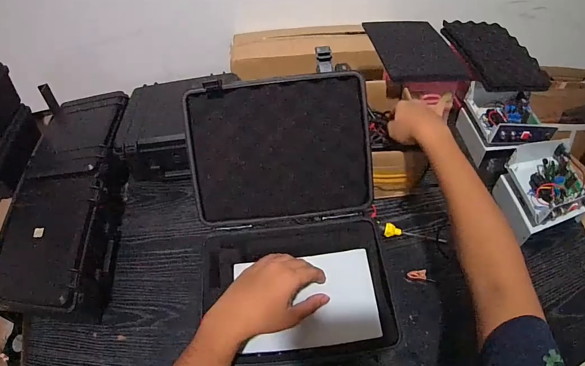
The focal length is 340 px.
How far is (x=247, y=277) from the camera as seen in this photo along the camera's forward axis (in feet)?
1.33

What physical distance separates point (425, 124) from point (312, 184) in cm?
19.3

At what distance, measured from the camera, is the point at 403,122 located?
0.50m

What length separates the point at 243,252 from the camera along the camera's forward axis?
1.728 feet

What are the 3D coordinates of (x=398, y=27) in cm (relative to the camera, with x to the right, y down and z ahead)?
(26.7, -38.2, 75.9)

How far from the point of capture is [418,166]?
57.8 centimetres

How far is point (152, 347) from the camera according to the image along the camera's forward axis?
497 mm

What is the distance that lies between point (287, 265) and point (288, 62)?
26.07 inches

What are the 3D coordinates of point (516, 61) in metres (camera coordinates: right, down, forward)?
(0.548, -0.280, 0.660)

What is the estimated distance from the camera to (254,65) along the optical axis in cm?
92.5

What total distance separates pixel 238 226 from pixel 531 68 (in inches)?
29.59

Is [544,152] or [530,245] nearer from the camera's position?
[530,245]

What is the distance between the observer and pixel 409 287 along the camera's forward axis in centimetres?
55.3

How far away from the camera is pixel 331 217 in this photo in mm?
537

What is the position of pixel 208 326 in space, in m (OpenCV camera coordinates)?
(-0.097, 0.170, 0.369)

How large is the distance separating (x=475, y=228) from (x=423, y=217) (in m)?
0.27

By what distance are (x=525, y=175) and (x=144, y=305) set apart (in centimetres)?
76.5

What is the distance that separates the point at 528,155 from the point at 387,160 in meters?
0.56

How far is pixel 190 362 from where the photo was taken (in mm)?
359
